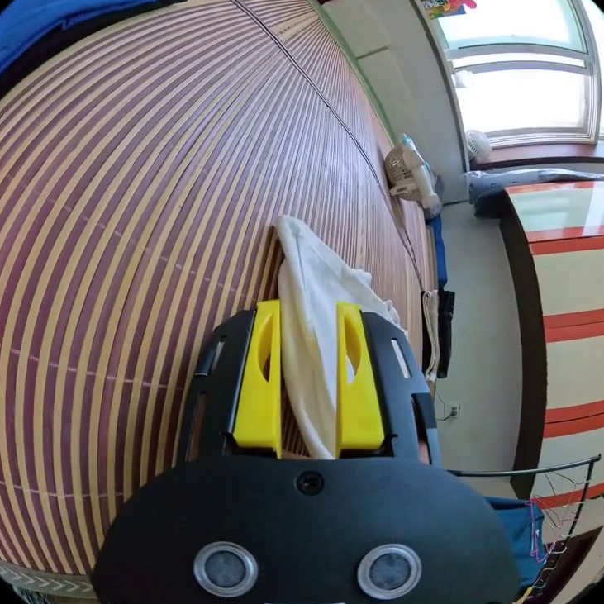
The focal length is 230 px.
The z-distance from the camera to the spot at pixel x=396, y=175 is one hundred forty-three centimetres.
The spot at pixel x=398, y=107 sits one hundred ninety-nine centimetres from the camera.
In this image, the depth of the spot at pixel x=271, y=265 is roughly thirty-eight centimetres.
